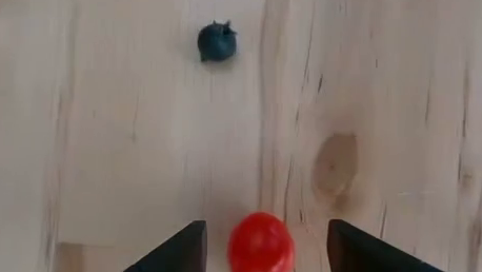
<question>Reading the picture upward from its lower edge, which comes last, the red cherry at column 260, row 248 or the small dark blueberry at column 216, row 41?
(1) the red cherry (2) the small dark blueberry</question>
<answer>2</answer>
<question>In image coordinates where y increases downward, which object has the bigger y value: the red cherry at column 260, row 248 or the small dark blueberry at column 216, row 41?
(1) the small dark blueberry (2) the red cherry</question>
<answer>2</answer>
